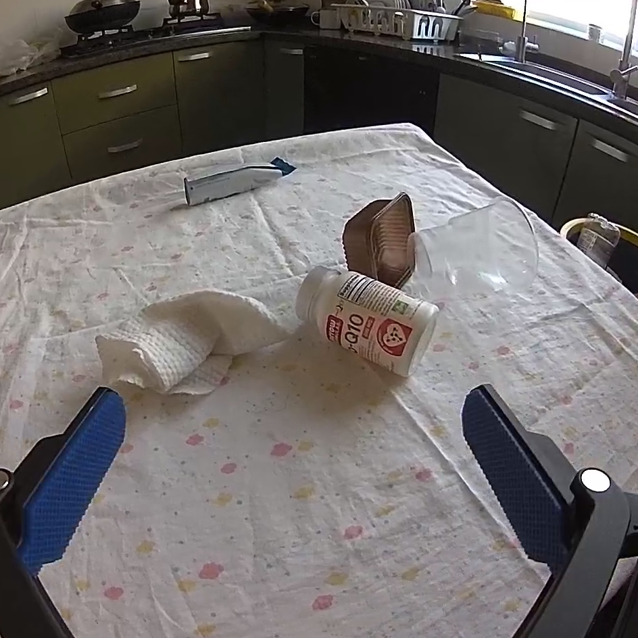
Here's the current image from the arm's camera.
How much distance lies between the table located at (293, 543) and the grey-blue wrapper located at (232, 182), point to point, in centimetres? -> 34.9 centimetres
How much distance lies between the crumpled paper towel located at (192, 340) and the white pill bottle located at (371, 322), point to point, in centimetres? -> 10.5 centimetres
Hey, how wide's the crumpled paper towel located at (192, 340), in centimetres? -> 6.1 centimetres
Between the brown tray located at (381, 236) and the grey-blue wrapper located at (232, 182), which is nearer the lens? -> The brown tray
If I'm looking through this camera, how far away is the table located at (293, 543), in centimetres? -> 16.8 centimetres
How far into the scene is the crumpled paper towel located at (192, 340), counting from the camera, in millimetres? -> 240 millimetres
